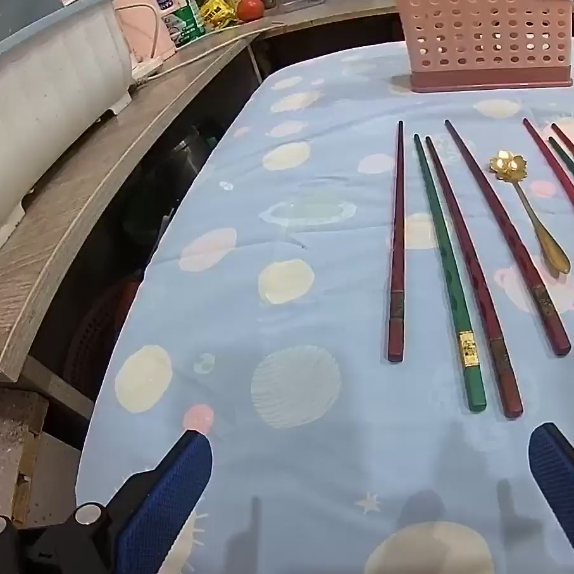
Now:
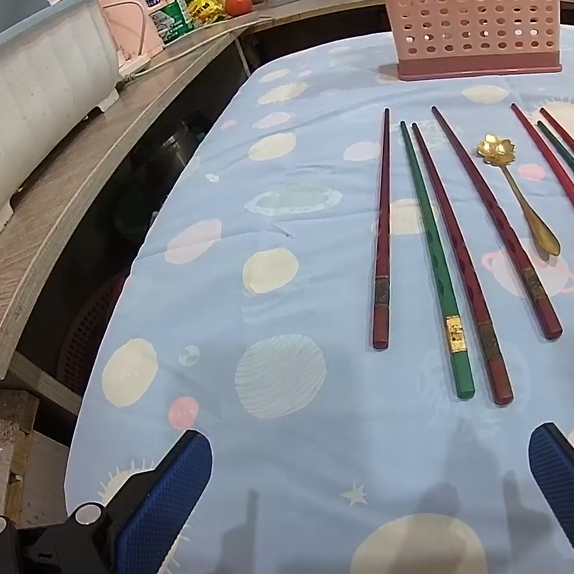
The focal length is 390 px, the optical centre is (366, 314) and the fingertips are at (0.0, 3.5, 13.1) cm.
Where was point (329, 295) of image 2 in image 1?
[344, 307]
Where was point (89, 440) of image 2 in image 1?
[101, 444]
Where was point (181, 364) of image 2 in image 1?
[196, 372]
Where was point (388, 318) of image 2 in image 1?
[402, 332]
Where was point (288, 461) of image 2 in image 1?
[301, 469]
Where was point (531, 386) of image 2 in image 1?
[540, 401]
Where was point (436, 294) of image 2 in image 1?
[450, 309]
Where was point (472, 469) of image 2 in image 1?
[483, 480]
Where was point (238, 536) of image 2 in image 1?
[243, 541]
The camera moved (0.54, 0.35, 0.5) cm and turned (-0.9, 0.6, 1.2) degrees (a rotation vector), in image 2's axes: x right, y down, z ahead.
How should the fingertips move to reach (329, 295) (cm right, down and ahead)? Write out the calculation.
Match in image 1: (344, 307)
Lens distortion: small
With the camera's turn undone = (344, 307) rotated by (0.9, -0.6, -1.2) degrees = (340, 301)
Disparity in x = 340 - 329 = 11 px
Pixels from centre = 340 - 366 = -26 px
Depth = (focal length × move right - pixels from centre × move ahead) / disparity = (390 × 0.54 - (-26) × 0.5) / 11 = (210.6 - (-13)) / 11 = 223.6 / 11 = 20.3 cm
Right of the camera = (x - centre x) × depth / focal length = (329 - 366) × 20.3 / 390 = -1.9 cm
Down from the camera = (y - centre y) × depth / focal length = (295 - 314) × 20.3 / 390 = -1.0 cm
From the fingertips = (right, down, depth) - fingertips = (-1.9, -1.0, 20.3) - (0.0, 3.5, 13.1) = (-1.9, -4.5, 7.2) cm
Between the fingers? no
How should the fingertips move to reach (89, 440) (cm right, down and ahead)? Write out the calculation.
Match in image 1: (101, 444)
Lens distortion: too large to triangulate
Depth by eye ≈ 18.2 cm
Right of the camera ≈ -16.7 cm
Down from the camera ≈ 7.6 cm
From the fingertips = (right, down, depth) - fingertips = (-16.7, 7.6, 18.2) - (0.0, 3.5, 13.1) = (-16.7, 4.1, 5.1) cm
Between the fingers? no
